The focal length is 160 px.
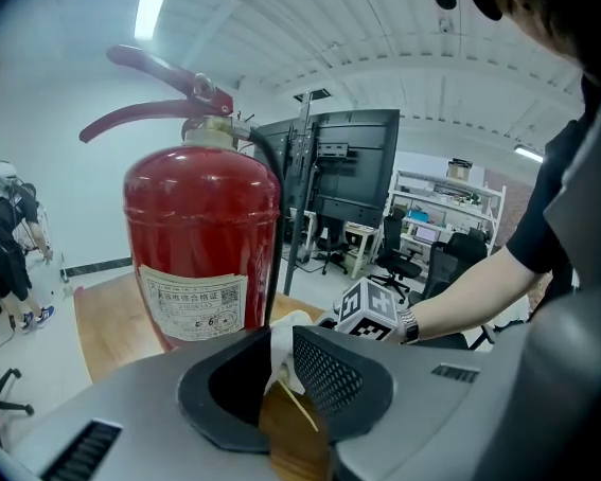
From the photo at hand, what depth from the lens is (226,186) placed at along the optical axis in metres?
0.080

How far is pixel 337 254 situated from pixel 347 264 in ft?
0.813

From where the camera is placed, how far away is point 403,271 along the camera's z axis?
6.149 feet

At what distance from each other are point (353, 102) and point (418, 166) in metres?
1.976

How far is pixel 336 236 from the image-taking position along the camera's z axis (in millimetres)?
2266

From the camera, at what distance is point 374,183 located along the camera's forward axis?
32.97 inches

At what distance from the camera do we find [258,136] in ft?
0.445

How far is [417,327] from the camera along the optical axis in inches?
8.04

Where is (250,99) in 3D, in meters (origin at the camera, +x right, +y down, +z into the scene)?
(-0.738, -2.286, 1.992)

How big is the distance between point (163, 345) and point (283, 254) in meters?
1.108

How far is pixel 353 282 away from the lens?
228.0 centimetres

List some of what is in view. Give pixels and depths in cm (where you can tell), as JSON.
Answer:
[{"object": "cloth", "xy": [279, 337]}, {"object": "large monitor", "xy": [341, 166], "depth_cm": 92.0}, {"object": "red fire extinguisher", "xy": [198, 241], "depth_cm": 7.7}]

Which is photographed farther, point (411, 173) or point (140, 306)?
point (411, 173)

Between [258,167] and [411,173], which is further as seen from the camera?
[411,173]

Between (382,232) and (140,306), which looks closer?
(140,306)

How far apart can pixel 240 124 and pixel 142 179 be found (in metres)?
0.095

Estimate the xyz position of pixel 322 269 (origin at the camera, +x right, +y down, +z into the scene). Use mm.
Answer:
(357, 463, 2528)

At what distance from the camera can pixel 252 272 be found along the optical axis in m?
0.111
